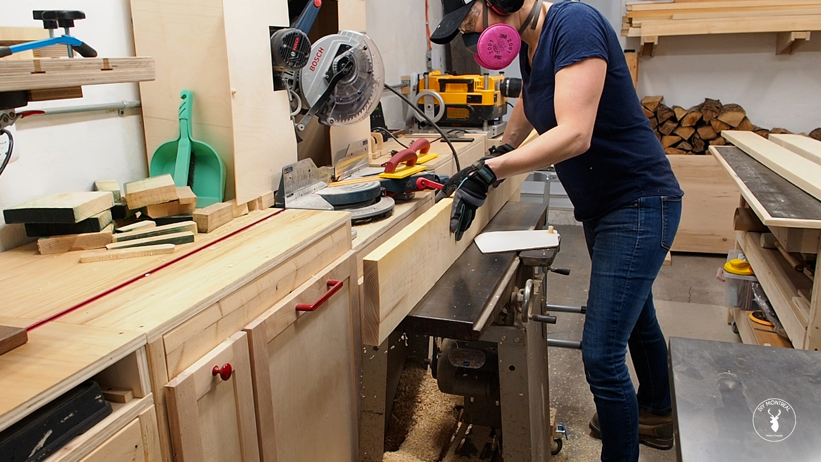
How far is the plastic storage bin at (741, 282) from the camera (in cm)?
282.8
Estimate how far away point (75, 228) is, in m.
1.206
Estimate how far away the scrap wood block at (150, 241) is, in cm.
122.4
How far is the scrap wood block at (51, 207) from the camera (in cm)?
117.5
